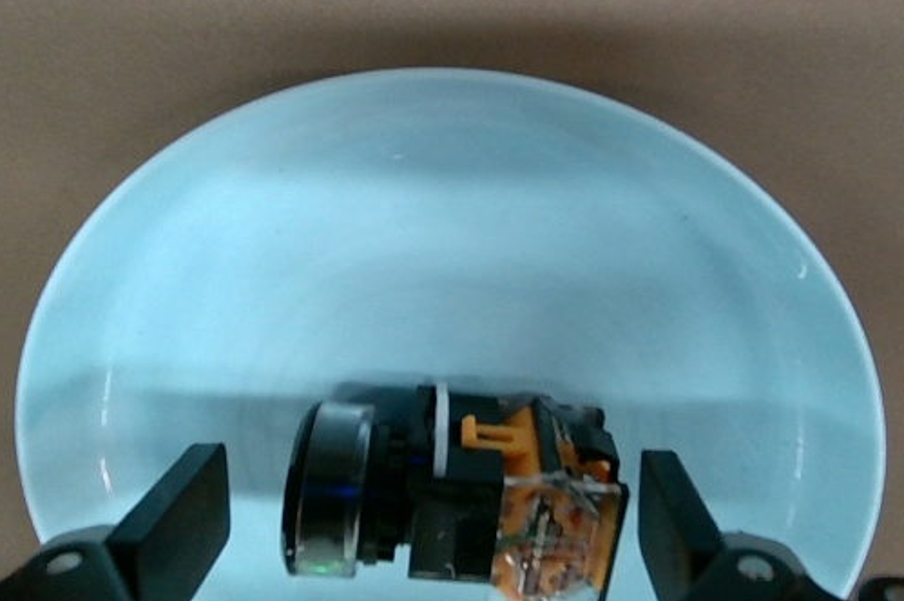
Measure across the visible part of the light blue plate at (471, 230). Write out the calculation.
True size: about 16.9 cm
Edges: (24, 355), (870, 355)
Size in the image = 870 - 24 = 846 px
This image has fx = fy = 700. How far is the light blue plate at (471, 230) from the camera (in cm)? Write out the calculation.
Distance = focal length * true size / size in the image = 700 * 16.9 / 846 = 14.0 cm
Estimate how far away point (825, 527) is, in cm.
15.3
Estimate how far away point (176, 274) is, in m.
0.153
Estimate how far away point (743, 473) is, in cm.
16.3
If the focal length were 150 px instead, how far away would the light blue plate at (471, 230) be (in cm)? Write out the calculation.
Distance = focal length * true size / size in the image = 150 * 16.9 / 846 = 3.0 cm
